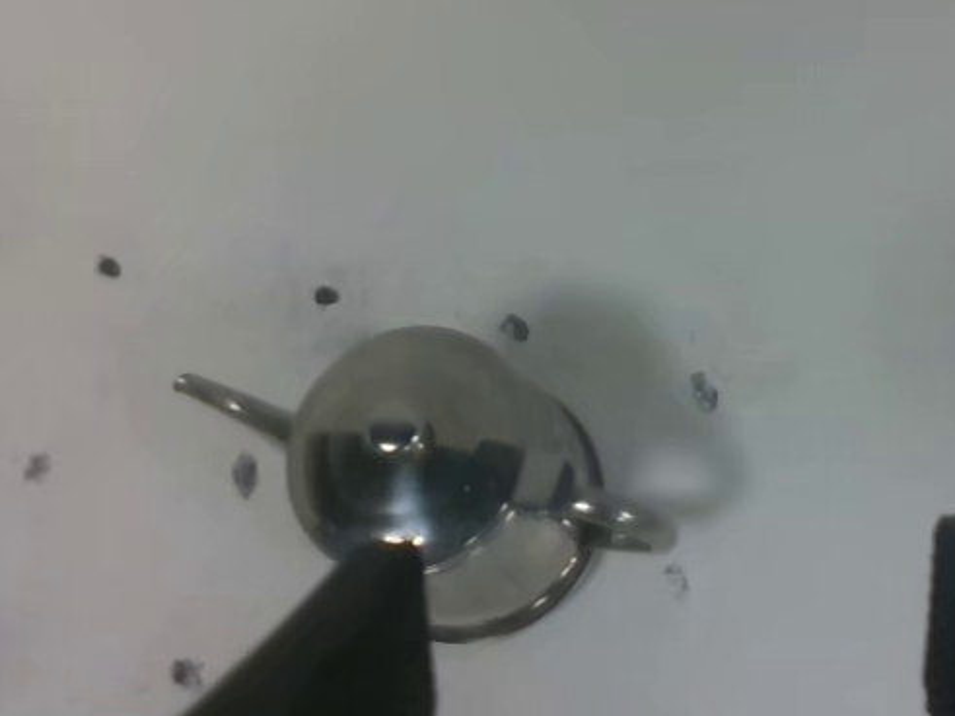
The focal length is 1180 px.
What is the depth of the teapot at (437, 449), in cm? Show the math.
Physical size ≈ 7.2 cm
Edge pixels: (325, 553), (520, 374)
Size in the image = √((520 − 325)² + (553 − 374)²) = 265 px
Depth = focal length × physical size ÷ size in the image = 1180 × 7.2 ÷ 265 = 32.1 cm
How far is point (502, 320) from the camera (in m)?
0.446
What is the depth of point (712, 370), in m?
0.430
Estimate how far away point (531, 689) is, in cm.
39.5
